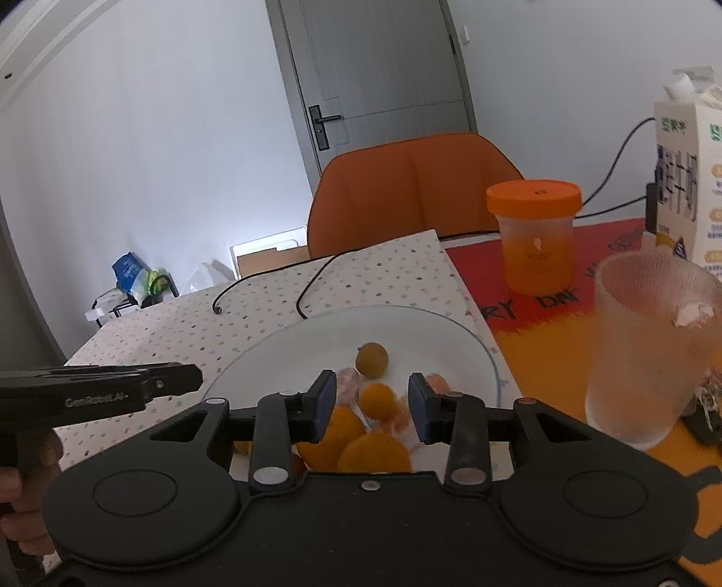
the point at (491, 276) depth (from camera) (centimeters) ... 38.6
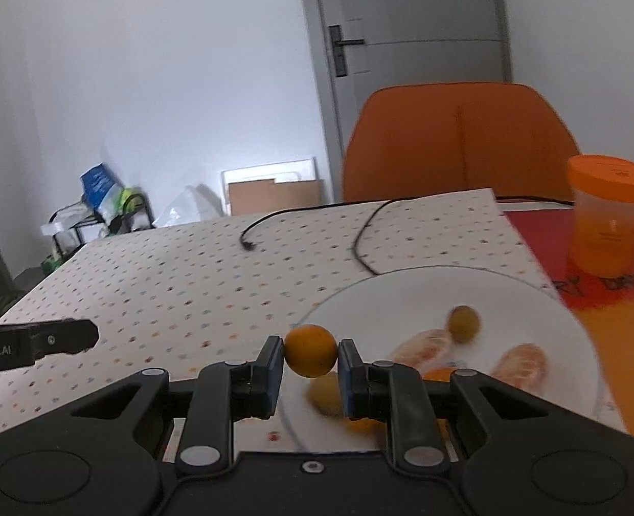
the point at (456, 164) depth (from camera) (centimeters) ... 69.7
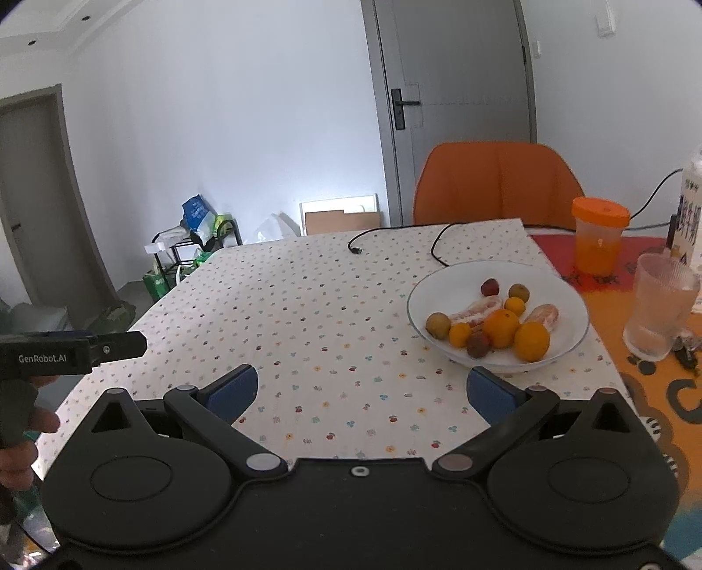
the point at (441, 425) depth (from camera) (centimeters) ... 25.8
